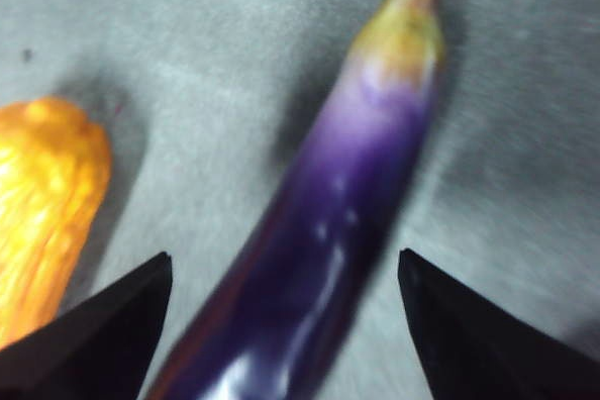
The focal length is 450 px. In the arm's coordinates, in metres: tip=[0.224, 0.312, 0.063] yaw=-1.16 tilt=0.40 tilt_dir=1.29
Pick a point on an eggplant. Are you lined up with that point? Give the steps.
Eggplant: at (264, 338)
Where the gripper would land: (288, 265)
Offset right in the image ≈ 0.000 m
Offset up in the image ≈ -0.013 m
Image right, in the arm's axes = (cos(yaw), sin(yaw)) = (cos(-1.16), sin(-1.16)) = (0.399, -0.917)
Image up, in the arm's axes = (-sin(yaw), cos(yaw)) = (0.917, 0.399)
Move = offset right · image right + offset up · image up = 0.000 · (0.399, -0.917) + (-0.013) · (0.917, 0.399) = (-0.012, -0.005) m
Target = tip + move = (0.224, 0.312) + (-0.012, -0.005) = (0.212, 0.307) m
Length of the move = √((-0.012)² + (-0.005)²) = 0.013 m
Lined up (within 0.02 m)? 0.013 < 0.02, so yes
